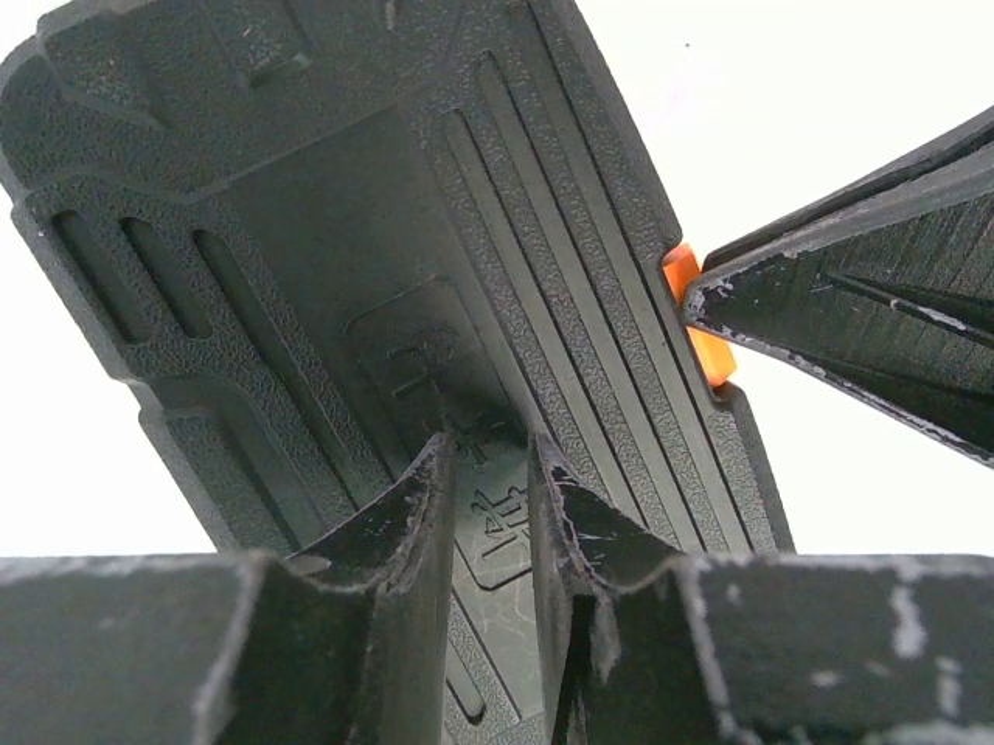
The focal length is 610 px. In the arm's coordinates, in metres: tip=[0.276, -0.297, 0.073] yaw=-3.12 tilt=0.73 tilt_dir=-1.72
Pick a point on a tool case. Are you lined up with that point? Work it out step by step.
Tool case: at (311, 233)
Spot straight below the gripper: (492, 448)
Gap right in the image ≈ -0.039 m
Gap up in the image ≈ 0.052 m
Image right, in the arm's axes = (cos(yaw), sin(yaw)) = (cos(-3.12), sin(-3.12)) = (-1.000, -0.022)
Image up, in the arm's axes = (-sin(yaw), cos(yaw)) = (0.022, -1.000)
Move = gap right × image right + gap up × image up = -0.039 × (-1.000, -0.022) + 0.052 × (0.022, -1.000) = (0.040, -0.051) m
Goal = tip + move = (0.276, -0.297) + (0.040, -0.051) = (0.316, -0.348) m
Distance to move = √(0.040² + (-0.051)²) = 0.065 m
Lined up (within 0.02 m)? 0.065 ≥ 0.02, so no
